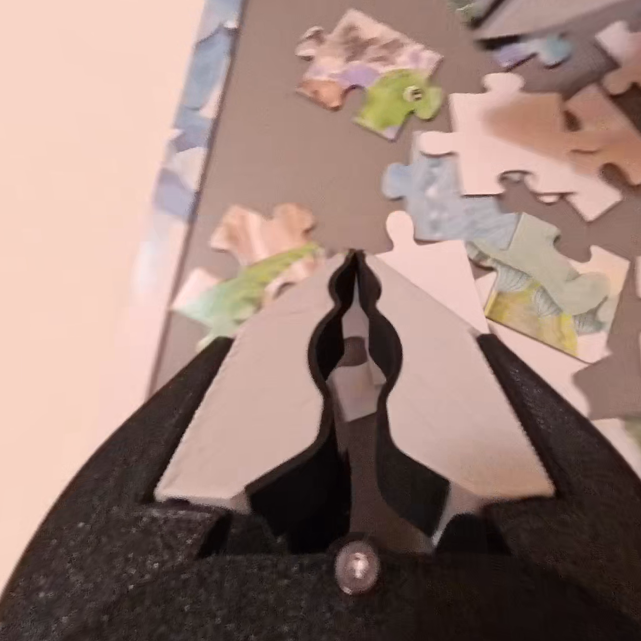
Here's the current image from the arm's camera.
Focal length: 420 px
distance camera the puzzle tray at (223, 56)
(a) 0.084 meters (b) 0.171 meters
b
What's the length of the vector from the spot at pixel (118, 66) to the puzzle tray at (223, 56)?
(a) 0.041 meters (b) 0.019 meters
a
Give me the range from the camera to the spot at pixel (195, 158).
(a) 0.107 meters (b) 0.164 meters (c) 0.070 meters
b
Does the spot at pixel (118, 66) appear deeper in the image than the spot at pixel (330, 455)?
(a) No (b) Yes
b
Depth of the spot at pixel (169, 187) from the viewer?
(a) 0.092 meters (b) 0.163 meters (c) 0.052 meters
b
Find the distance between the spot at pixel (204, 55) and the spot at pixel (195, 158).
(a) 0.069 meters (b) 0.046 meters
b
